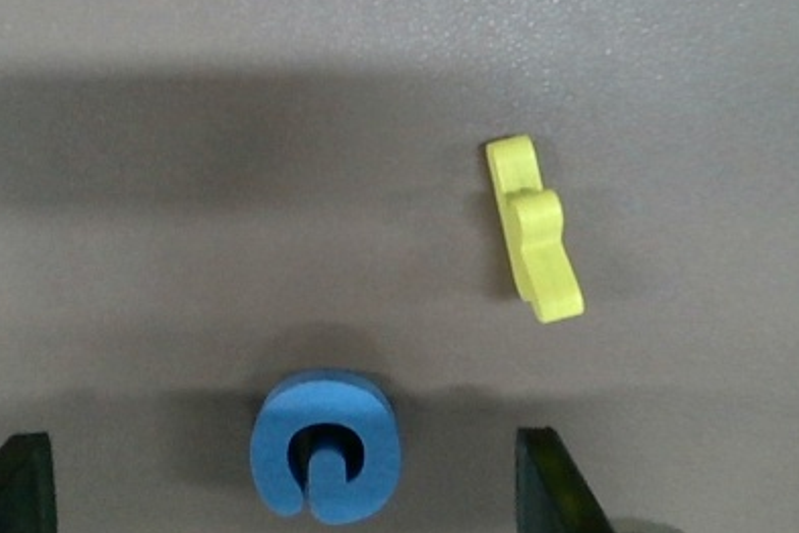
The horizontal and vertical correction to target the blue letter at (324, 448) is 0.8 centimetres right and 0.0 centimetres down.
